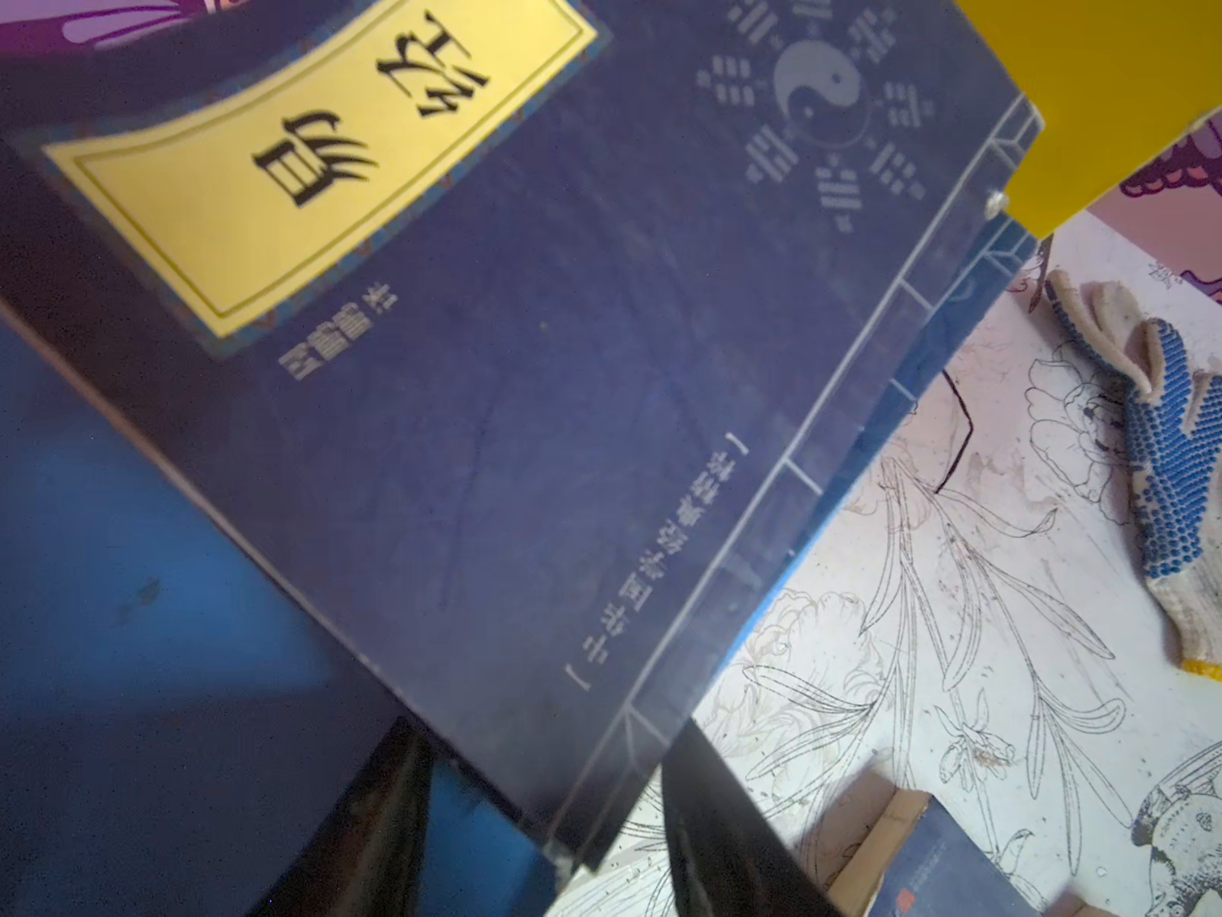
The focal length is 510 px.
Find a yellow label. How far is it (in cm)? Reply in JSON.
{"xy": [244, 192], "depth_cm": 7.7}
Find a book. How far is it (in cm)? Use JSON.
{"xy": [499, 294], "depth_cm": 8.5}
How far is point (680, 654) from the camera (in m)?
0.081
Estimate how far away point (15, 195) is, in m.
0.066
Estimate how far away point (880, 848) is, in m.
0.215
